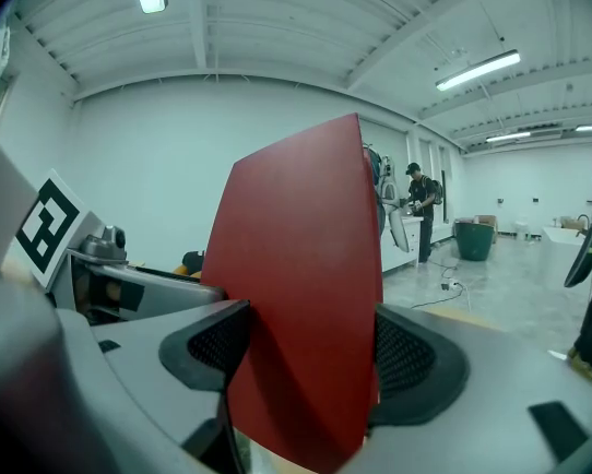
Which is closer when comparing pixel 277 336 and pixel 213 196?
pixel 277 336

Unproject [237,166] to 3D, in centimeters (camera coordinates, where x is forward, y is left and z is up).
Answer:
(15.6, 6.1, 7.1)

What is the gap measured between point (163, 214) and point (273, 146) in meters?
1.943

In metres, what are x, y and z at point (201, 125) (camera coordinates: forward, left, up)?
(1.456, 1.073, 1.202)

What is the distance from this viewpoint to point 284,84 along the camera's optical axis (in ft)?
5.274

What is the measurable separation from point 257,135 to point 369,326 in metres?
2.035

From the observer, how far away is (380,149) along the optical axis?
2367 mm

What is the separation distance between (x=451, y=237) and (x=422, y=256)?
6.989 feet

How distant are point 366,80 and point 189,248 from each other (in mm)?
3146

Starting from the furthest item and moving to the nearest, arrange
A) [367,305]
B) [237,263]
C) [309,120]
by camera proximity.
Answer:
1. [309,120]
2. [237,263]
3. [367,305]

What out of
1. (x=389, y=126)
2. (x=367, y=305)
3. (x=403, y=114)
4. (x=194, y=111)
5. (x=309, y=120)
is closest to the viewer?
(x=367, y=305)

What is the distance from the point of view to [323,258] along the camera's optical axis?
95mm

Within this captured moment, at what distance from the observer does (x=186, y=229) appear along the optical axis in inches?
62.67

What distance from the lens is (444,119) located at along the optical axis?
2.086 metres

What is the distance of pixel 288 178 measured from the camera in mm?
119

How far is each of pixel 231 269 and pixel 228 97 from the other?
2.244 m

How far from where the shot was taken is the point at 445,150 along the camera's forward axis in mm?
2864

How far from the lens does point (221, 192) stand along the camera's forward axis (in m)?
1.646

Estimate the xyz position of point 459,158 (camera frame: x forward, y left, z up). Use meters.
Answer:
(2.971, -4.508, 2.093)

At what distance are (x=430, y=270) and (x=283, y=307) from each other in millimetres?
2736

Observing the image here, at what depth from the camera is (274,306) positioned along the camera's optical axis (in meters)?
0.101

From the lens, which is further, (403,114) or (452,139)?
(452,139)

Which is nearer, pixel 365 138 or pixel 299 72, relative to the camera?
pixel 299 72
